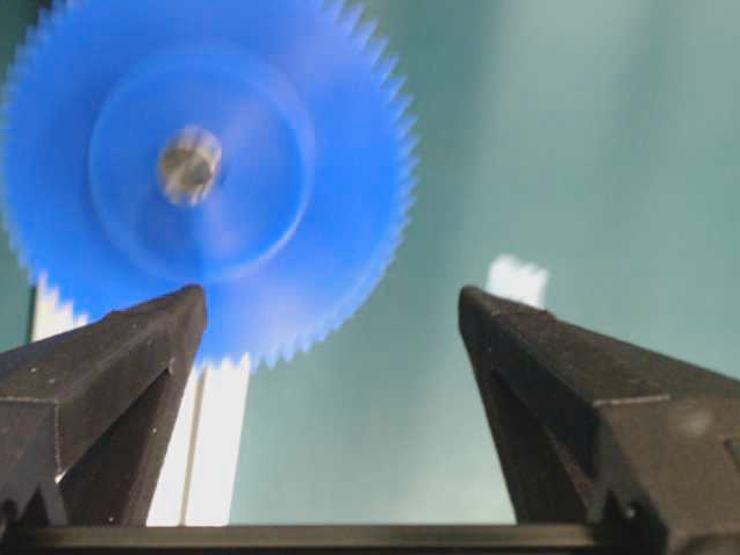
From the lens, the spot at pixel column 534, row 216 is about 0.243 meters away.
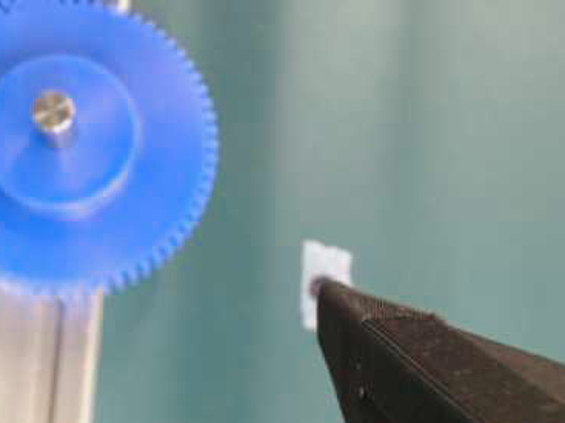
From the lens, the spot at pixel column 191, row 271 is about 0.357 meters away.
